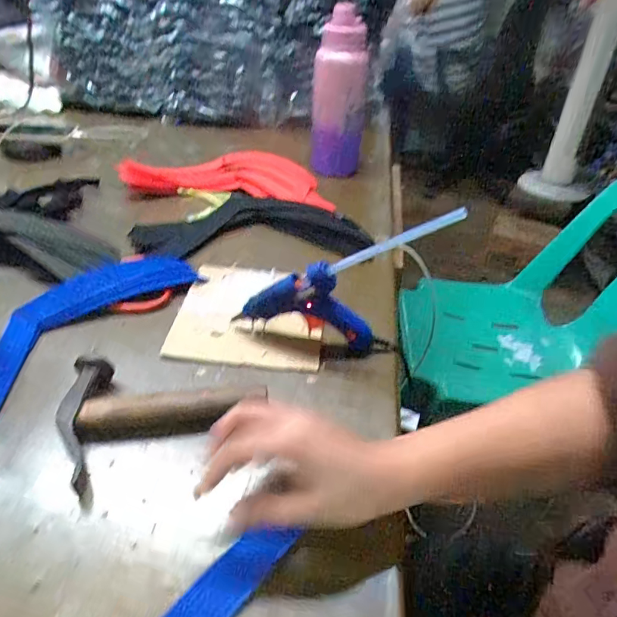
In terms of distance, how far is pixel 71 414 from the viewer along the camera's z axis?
14.31 inches

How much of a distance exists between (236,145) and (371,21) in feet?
1.23

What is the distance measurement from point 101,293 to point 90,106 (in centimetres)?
70.7

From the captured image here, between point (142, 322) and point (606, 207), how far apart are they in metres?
0.95

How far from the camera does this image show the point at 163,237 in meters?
0.63

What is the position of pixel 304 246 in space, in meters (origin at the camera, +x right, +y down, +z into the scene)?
(-0.006, -0.089, 0.649)

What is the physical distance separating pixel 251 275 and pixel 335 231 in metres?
0.16

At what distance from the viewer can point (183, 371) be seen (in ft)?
1.46

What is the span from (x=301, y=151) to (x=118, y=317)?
0.72 metres

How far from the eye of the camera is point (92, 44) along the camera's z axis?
89.6cm

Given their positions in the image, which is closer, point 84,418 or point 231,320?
point 84,418

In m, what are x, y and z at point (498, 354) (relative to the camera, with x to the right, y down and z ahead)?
(0.393, 0.095, 0.937)

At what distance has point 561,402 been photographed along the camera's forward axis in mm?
348

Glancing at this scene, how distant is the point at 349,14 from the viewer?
65.4 cm

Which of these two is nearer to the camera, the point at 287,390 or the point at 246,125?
the point at 287,390

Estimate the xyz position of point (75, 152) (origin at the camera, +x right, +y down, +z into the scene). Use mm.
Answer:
(-418, -280, 816)

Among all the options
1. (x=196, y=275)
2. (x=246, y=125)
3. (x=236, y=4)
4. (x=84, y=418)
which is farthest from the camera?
(x=246, y=125)

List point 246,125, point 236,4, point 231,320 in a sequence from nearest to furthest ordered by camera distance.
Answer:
1. point 231,320
2. point 236,4
3. point 246,125

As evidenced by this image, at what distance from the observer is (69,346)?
1.449 feet

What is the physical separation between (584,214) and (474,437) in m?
0.90

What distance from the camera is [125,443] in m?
0.37

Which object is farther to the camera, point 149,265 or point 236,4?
point 236,4

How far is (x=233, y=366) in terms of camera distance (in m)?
0.45
